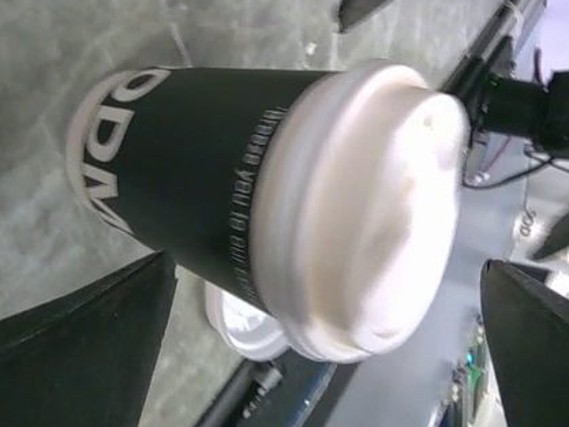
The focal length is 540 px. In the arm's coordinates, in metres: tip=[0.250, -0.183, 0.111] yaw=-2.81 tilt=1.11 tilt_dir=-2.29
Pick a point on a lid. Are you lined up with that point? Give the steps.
Lid: at (249, 330)
Spot straight below the gripper: (324, 268)
Error right in the image: about 0.071 m, after correcting for the viewing angle (in raw pixels, the point is left of the landing spot)
Error up in the image: about -0.107 m
Image right, in the arm's axes = (cos(yaw), sin(yaw)) = (cos(-2.81), sin(-2.81)) = (-0.946, -0.326)
Image up, in the arm's axes = (-sin(yaw), cos(yaw)) = (0.326, -0.946)
Move = error right * image right + error up * image up = 0.071 * (-0.946, -0.326) + (-0.107) * (0.326, -0.946) = (-0.102, 0.078) m
New position = tip + move = (0.250, -0.183) + (-0.102, 0.078) = (0.148, -0.105) m
Distance to move = sqrt((-0.102)^2 + 0.078^2) = 0.128 m
Lined up (within 0.02 m)? 0.128 >= 0.02, so no
